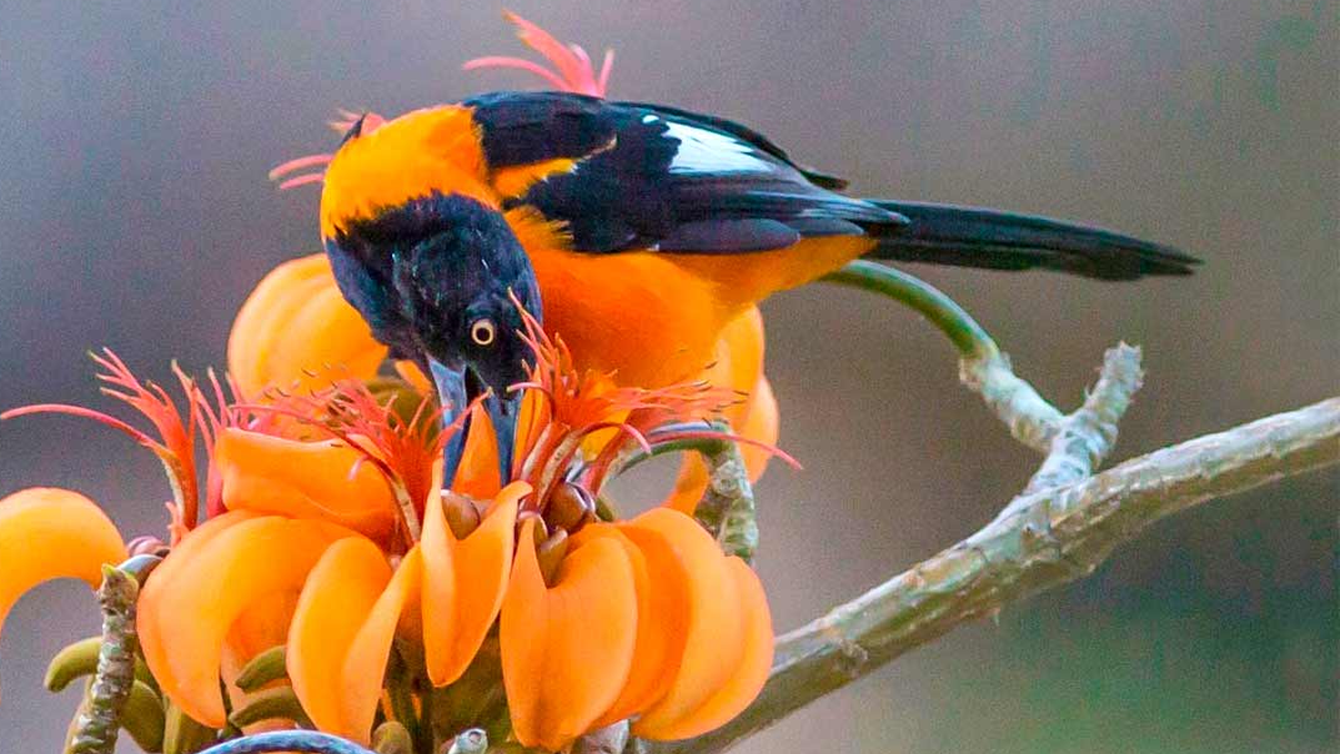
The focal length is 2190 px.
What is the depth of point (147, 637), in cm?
29.6
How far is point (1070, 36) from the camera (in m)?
0.594
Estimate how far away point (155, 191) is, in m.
0.615
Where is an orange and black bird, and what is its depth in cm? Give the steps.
Location: (620, 236)
Edge pixels: (326, 236), (1195, 260)
Size in pixels = sqrt((1195 - 326)**2 + (260 - 236)**2) = 869 px
Physical size ~ 18.8 cm
Distance from the camera = focal length * physical size / size in pixels = 2190 * 18.8 / 869 = 47.4 cm
